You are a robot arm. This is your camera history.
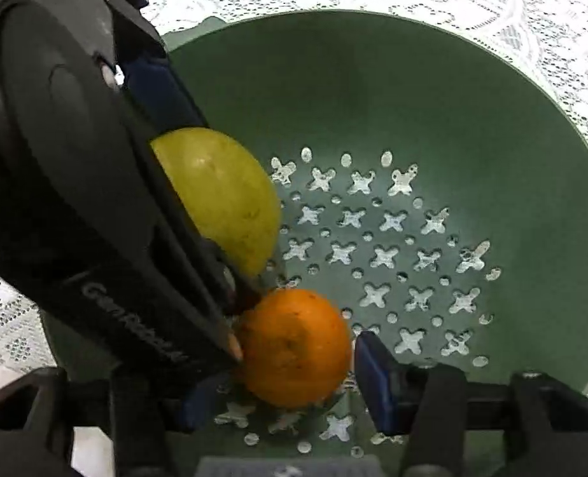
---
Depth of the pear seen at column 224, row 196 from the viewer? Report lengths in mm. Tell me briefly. Depth: 160 millimetres.
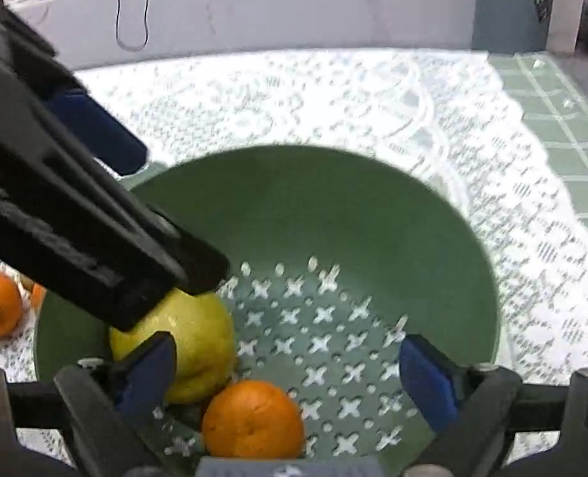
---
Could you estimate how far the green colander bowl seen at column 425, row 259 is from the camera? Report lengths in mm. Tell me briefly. Somewhere near 233 millimetres.
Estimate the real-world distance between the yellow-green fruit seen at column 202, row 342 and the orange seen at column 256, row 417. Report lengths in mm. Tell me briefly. About 42 millimetres, straight-line.
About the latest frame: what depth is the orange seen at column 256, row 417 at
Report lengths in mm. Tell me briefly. About 192 millimetres from the camera.
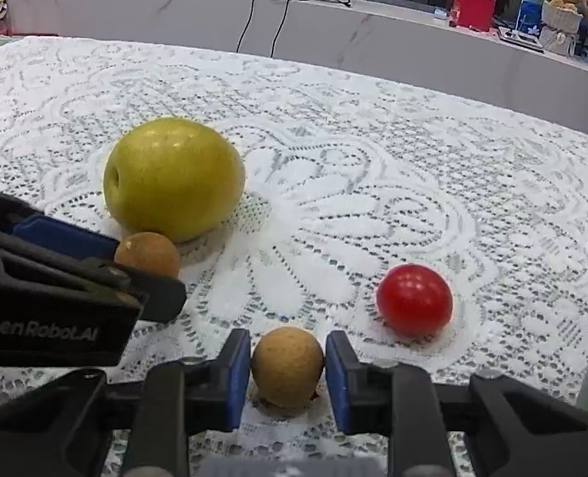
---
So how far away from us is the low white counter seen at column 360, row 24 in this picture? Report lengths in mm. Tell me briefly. Depth: 1352 millimetres.
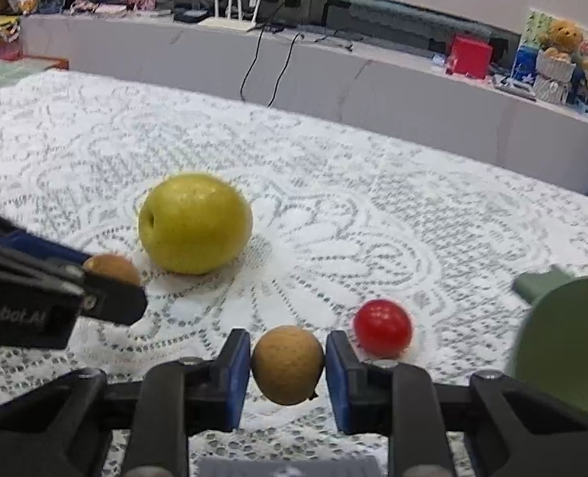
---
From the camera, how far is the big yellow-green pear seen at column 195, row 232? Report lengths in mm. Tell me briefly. Roughly 251 millimetres from the viewpoint.
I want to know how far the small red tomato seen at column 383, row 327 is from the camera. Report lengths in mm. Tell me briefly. Somewhere near 238 millimetres.
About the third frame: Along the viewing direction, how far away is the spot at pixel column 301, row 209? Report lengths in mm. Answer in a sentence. The camera is 262 millimetres from the spot at pixel column 301, row 209.
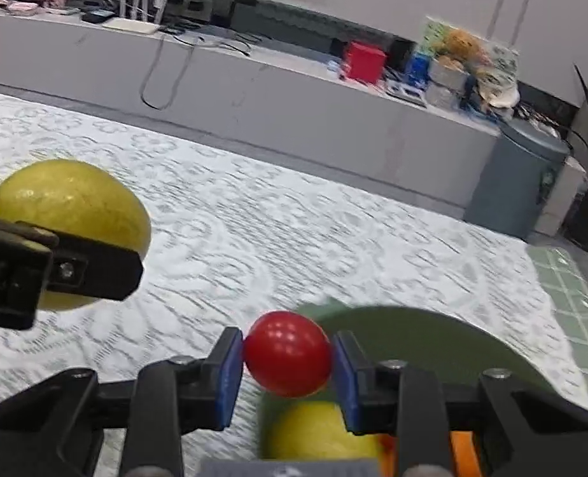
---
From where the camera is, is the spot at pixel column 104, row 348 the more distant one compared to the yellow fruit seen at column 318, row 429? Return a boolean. True
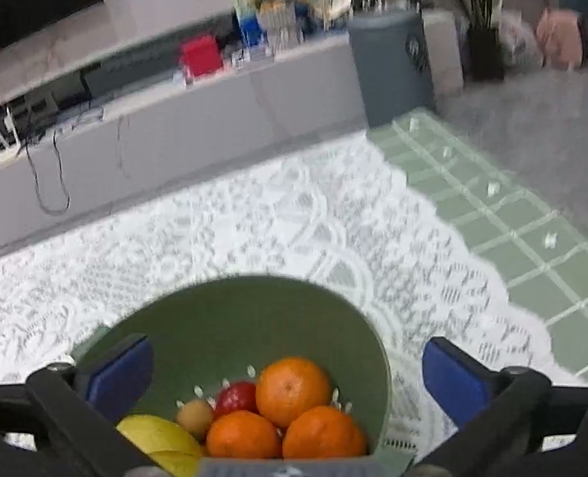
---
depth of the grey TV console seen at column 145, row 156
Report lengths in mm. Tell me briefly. Roughly 1590 millimetres from the viewpoint.
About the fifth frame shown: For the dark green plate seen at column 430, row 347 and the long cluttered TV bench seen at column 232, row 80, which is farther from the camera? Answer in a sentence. That's the long cluttered TV bench.
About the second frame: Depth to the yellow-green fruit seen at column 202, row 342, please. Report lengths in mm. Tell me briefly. Around 207 millimetres.
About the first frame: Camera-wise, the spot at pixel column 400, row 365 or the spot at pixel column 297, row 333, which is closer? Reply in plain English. The spot at pixel column 400, row 365, by the look of it.
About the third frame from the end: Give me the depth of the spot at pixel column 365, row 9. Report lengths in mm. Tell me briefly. Depth: 1622 millimetres.
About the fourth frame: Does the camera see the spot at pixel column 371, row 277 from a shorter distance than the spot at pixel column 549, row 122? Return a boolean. True
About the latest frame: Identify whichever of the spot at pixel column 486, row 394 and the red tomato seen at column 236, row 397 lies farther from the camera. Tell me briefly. The red tomato seen at column 236, row 397, I'd say.
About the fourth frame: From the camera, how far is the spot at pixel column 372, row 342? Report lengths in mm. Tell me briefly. Close to 239 millimetres.
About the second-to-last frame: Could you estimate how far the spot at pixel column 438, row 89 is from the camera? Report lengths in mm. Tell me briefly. 1618 millimetres from the camera.
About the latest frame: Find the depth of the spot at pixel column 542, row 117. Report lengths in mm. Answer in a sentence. It's 1409 millimetres away.
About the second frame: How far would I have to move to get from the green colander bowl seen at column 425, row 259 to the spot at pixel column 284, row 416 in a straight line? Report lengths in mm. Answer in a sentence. They're about 103 millimetres apart.
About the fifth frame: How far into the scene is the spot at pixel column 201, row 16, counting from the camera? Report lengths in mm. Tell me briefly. Approximately 1677 millimetres.
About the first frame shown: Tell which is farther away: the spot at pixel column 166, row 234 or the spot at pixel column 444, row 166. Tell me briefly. Probably the spot at pixel column 444, row 166.
